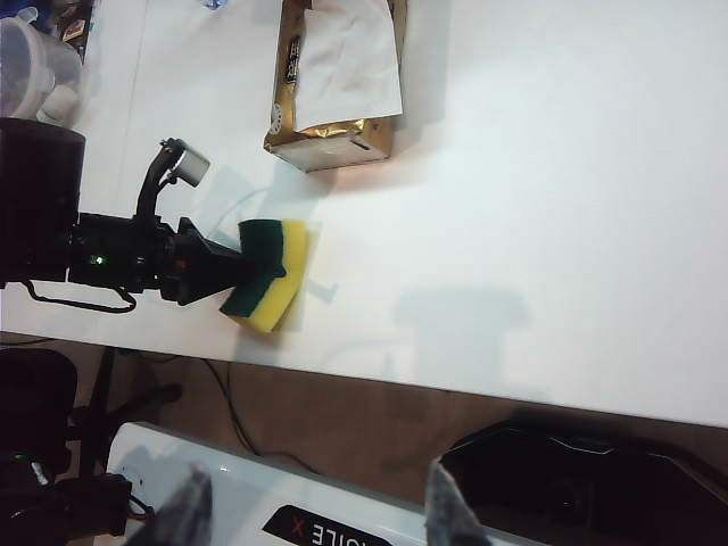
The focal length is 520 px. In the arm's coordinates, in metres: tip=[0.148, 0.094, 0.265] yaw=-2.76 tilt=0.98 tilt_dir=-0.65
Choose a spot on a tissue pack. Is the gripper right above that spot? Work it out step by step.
Tissue pack: pixel (345, 142)
Where the gripper would land: (632, 432)
Offset right in the picture ≈ -0.170 m
Offset up in the picture ≈ 0.205 m
Picture right, in the arm's axes = (cos(yaw), sin(yaw)) = (cos(-2.76), sin(-2.76)) = (-0.928, -0.372)
Picture up, in the arm's axes = (-sin(yaw), cos(yaw)) = (0.372, -0.928)
Move = offset right · picture right + offset up · picture up = -0.170 · (-0.928, -0.372) + 0.205 · (0.372, -0.928) = (0.234, -0.127) m
Goal = tip + move = (0.148, 0.094) + (0.234, -0.127) = (0.382, -0.033) m
Length of the move = √(0.234² + (-0.127)²) = 0.266 m
Lined up (within 0.02 m)? 0.266 ≥ 0.02, so no
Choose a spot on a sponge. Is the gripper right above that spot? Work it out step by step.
Sponge: pixel (276, 243)
Where the gripper would land: (632, 432)
Offset right in the picture ≈ -0.273 m
Offset up in the picture ≈ 0.149 m
Picture right, in the arm's axes = (cos(yaw), sin(yaw)) = (cos(-2.76), sin(-2.76)) = (-0.928, -0.372)
Picture up, in the arm's axes = (-sin(yaw), cos(yaw)) = (0.372, -0.928)
Move = offset right · picture right + offset up · picture up = -0.273 · (-0.928, -0.372) + 0.149 · (0.372, -0.928) = (0.309, -0.037) m
Goal = tip + move = (0.148, 0.094) + (0.309, -0.037) = (0.457, 0.057) m
Length of the move = √(0.309² + (-0.037)²) = 0.311 m
Lined up (within 0.02 m)? 0.311 ≥ 0.02, so no
